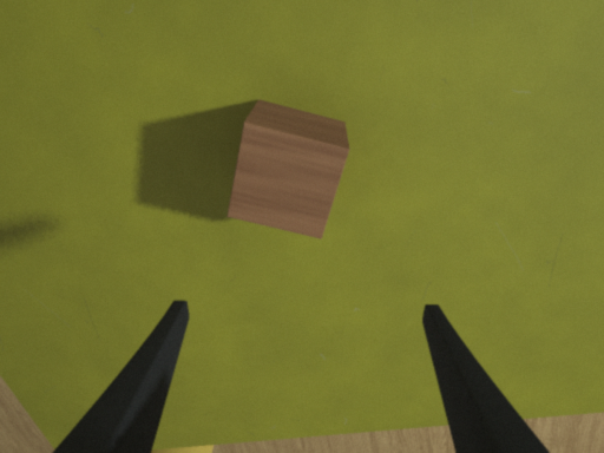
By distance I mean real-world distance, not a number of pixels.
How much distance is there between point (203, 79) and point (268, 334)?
190mm

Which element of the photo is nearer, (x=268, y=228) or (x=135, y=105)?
(x=135, y=105)

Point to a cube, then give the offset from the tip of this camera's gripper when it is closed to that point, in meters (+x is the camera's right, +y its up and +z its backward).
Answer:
[288, 169], offset (-0.008, 0.053, -0.081)

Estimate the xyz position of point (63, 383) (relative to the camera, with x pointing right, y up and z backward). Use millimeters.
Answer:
(-205, -135, -364)

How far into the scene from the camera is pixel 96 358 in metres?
0.347

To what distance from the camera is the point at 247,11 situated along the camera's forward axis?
0.221m

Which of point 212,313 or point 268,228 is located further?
point 212,313

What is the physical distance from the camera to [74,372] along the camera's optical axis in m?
0.357

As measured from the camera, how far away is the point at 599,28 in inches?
8.57

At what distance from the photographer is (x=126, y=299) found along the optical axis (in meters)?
0.316

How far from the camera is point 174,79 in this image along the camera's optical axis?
23.9cm

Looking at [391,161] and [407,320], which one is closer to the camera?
[391,161]

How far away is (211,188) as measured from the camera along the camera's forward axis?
0.886 ft

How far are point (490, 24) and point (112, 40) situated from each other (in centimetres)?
20.1

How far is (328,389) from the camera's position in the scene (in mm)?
353

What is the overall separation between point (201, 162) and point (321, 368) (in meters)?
0.190

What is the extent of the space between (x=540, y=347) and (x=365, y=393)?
0.140 metres

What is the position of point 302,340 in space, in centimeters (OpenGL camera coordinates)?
(0.0, -8.8, -32.8)
